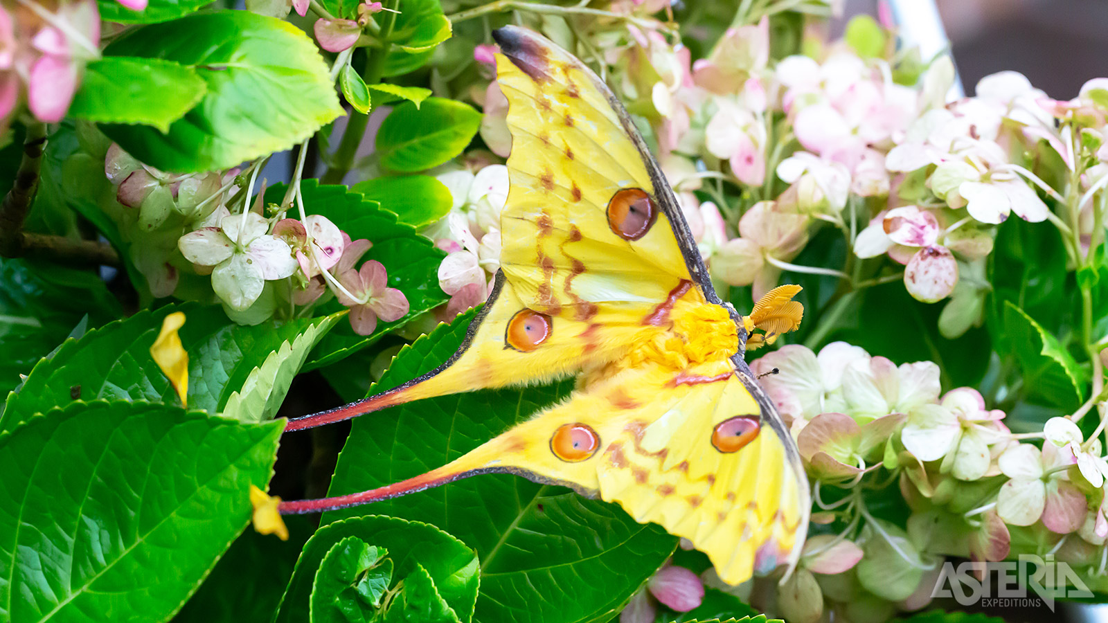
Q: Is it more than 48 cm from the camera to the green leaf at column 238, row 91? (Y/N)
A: N
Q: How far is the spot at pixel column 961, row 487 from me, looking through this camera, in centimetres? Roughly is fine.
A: about 41 cm
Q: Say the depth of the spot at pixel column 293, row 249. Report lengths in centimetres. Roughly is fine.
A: about 37 cm
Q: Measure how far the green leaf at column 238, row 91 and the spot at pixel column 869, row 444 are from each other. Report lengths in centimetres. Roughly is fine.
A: about 28 cm
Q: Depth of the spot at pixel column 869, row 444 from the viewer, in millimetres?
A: about 404 mm
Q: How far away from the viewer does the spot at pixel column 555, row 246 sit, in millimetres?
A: about 371 mm
